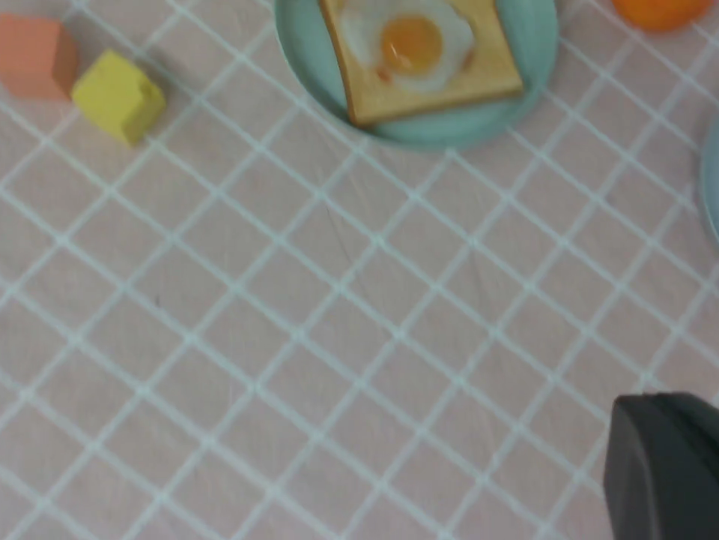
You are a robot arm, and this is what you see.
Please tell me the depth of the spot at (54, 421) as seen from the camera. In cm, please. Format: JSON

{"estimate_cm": 39.4}

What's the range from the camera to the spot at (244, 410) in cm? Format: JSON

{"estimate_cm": 40.7}

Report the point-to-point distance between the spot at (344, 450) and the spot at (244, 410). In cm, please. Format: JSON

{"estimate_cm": 6.4}

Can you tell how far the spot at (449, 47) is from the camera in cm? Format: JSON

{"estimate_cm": 44.2}

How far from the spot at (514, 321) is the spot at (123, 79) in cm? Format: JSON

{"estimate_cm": 27.8}

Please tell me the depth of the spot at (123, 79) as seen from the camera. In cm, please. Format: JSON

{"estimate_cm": 40.1}

